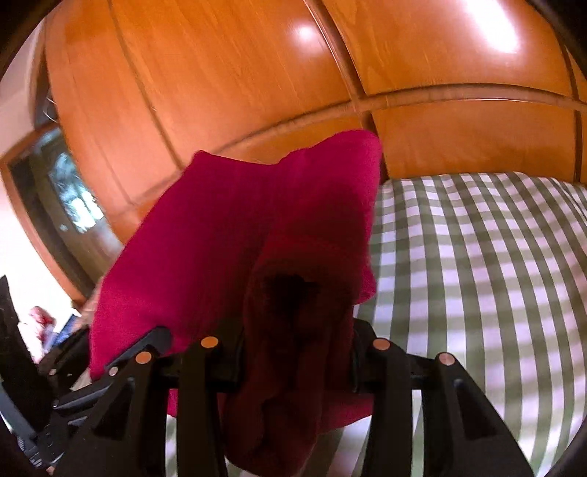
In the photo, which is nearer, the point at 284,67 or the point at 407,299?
the point at 407,299

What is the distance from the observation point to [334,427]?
0.078m

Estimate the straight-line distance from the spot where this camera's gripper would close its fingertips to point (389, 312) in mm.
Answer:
72

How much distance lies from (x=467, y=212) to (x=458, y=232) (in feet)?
0.107

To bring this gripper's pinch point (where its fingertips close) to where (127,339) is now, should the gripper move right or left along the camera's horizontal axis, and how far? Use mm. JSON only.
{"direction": "left", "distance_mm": 106}

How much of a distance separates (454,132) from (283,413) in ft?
1.059

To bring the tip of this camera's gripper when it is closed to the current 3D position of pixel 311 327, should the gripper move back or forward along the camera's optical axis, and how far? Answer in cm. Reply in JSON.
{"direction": "back", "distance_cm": 5.2}

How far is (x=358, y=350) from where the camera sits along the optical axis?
0.254 feet

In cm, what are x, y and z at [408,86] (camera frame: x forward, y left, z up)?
(19.3, -13.9, 19.1)

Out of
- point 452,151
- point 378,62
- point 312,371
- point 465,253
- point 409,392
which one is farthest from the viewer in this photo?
point 452,151

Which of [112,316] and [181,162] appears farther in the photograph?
[181,162]

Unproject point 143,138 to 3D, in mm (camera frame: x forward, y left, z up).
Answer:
(393, 345, 250)

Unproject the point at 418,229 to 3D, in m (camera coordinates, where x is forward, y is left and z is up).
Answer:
(0.185, -0.117, 0.016)

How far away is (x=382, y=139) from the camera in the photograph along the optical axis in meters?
0.253

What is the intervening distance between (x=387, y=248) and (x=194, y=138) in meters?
0.375

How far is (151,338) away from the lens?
0.107 m

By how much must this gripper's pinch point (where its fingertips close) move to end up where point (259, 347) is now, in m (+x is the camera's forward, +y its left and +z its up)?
(-0.053, 0.013, -0.001)

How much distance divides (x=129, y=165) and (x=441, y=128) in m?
0.697

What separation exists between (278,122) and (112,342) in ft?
1.056

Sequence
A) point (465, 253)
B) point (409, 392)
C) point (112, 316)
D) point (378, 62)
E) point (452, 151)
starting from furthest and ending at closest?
point (452, 151) → point (378, 62) → point (465, 253) → point (112, 316) → point (409, 392)

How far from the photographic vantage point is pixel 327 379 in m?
0.074

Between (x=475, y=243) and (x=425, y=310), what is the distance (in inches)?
3.15

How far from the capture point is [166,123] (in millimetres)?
349

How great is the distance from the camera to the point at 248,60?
23.4cm

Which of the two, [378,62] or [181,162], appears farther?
[181,162]

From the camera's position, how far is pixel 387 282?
0.547 feet

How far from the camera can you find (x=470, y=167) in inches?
8.61
